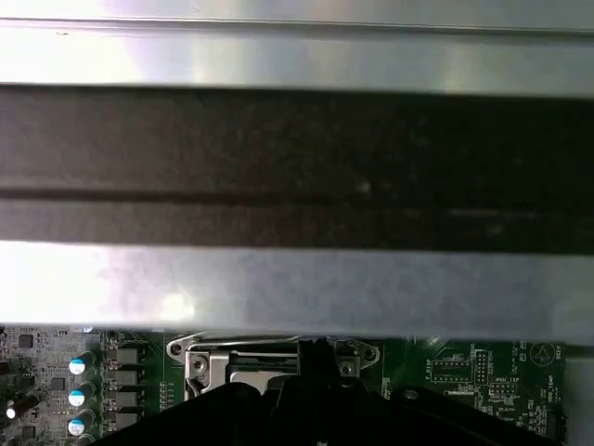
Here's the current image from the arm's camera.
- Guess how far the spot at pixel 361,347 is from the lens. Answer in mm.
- 177 mm
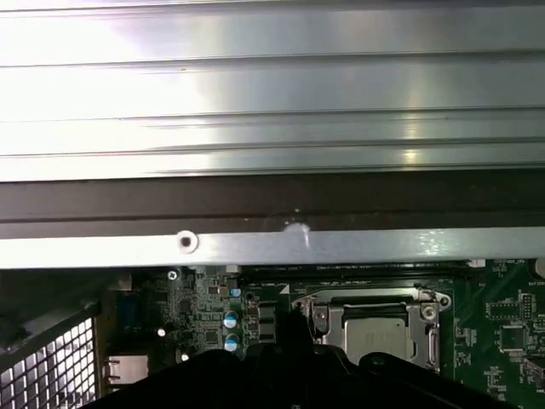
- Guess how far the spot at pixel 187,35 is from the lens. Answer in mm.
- 238 mm
